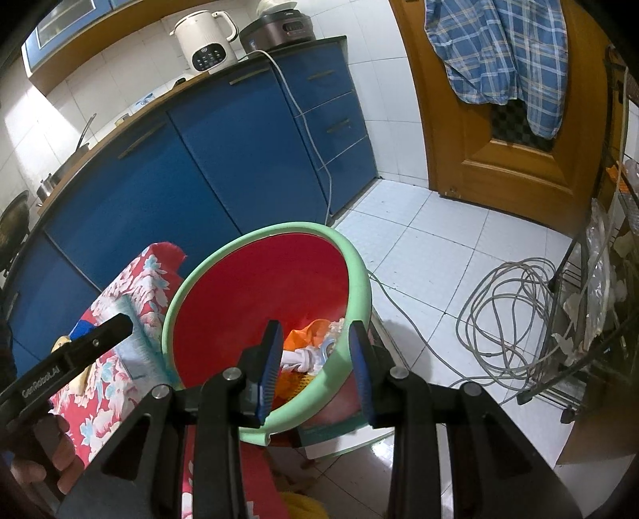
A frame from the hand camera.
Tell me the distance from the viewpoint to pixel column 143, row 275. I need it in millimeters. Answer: The camera is 334 mm from pixel column 143, row 275.
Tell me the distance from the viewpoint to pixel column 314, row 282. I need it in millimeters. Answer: The camera is 361 mm from pixel column 314, row 282.
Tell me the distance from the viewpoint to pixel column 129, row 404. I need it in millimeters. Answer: The camera is 175 mm from pixel column 129, row 404.
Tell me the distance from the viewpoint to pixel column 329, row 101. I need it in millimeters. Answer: The camera is 828 mm from pixel column 329, row 101.
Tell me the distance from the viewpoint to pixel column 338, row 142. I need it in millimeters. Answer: The camera is 948 mm from pixel column 338, row 142.
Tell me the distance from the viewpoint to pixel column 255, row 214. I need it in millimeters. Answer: The camera is 804 mm from pixel column 255, row 214.
